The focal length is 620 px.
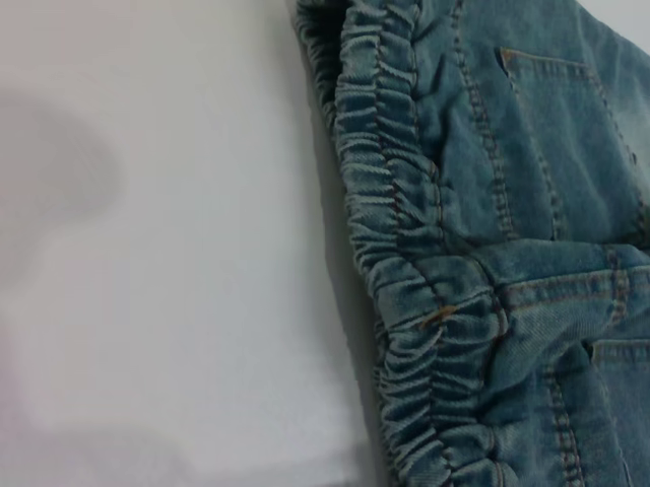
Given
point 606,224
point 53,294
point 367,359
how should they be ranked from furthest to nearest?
point 606,224 > point 367,359 > point 53,294

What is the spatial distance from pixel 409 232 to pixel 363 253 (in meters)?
0.02

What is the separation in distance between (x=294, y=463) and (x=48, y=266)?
3.71 inches

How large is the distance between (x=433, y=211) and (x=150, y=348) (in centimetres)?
12.3

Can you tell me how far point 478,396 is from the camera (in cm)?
22.6

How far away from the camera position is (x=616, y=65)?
0.41m

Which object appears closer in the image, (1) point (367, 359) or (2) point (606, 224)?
(1) point (367, 359)

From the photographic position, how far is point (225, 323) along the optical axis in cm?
19.5

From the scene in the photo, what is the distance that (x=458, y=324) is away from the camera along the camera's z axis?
21.7 centimetres

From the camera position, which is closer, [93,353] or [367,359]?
[93,353]

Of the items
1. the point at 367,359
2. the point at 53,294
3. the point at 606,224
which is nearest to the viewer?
the point at 53,294

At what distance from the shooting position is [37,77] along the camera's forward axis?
18.0 cm

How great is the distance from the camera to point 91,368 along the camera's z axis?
0.17 m

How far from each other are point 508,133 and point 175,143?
0.553ft

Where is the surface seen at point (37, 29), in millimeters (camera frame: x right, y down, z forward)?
(-83, -64, 184)

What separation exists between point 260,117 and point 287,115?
0.044ft

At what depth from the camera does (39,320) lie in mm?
162

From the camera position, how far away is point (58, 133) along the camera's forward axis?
179mm

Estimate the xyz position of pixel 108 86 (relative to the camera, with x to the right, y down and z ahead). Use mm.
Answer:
(-66, -50, 193)

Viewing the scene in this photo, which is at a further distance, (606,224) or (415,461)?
(606,224)

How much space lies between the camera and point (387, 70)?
25.4 cm

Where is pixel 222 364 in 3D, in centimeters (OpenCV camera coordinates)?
(-3.0, 3.6, 19.1)

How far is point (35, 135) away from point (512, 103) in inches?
8.78
